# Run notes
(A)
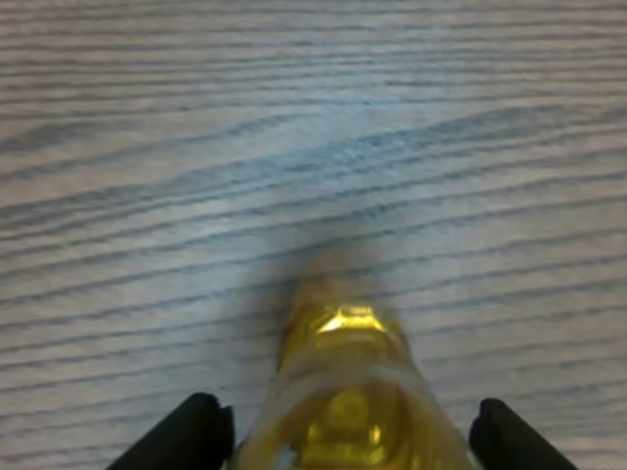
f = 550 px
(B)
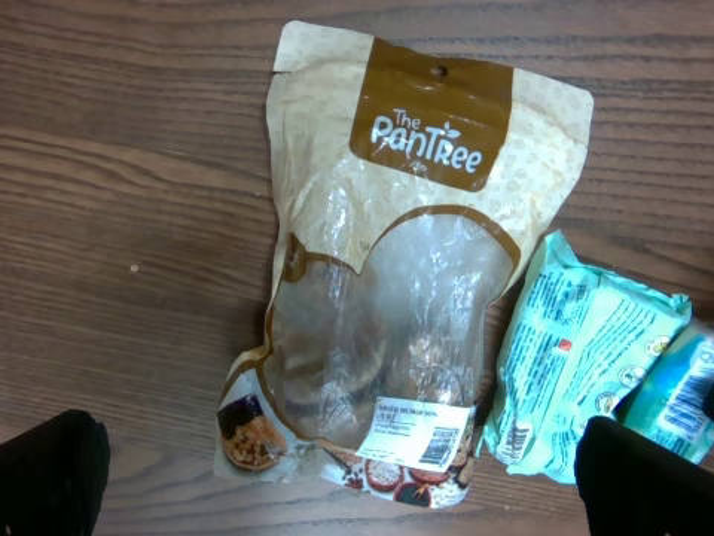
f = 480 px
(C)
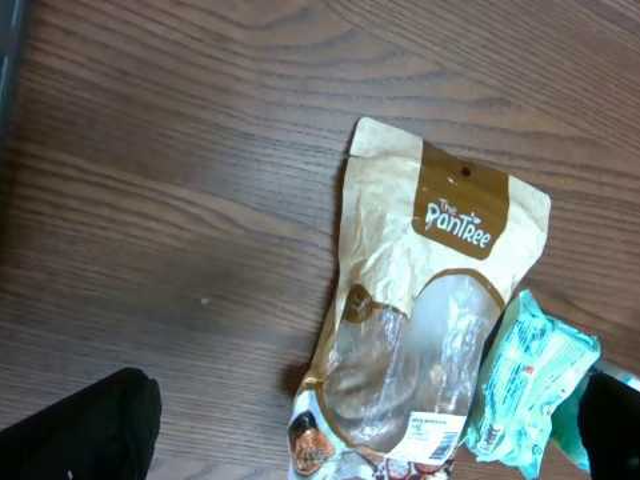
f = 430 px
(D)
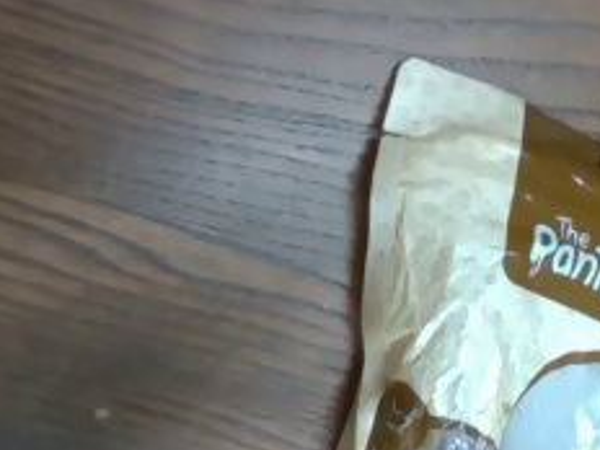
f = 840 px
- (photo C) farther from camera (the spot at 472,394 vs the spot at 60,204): The spot at 472,394
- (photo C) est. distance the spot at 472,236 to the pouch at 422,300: 5.2 centimeters
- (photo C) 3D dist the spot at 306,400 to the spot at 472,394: 11.3 centimeters
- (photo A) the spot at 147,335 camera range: 19.2 centimeters
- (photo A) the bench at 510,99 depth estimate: 19.2 centimeters
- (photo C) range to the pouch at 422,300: 26.1 centimeters
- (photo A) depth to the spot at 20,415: 19.2 centimeters
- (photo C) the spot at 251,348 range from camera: 27.4 centimeters
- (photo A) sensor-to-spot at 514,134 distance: 19.2 centimeters
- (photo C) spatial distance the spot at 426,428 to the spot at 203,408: 13.8 centimeters
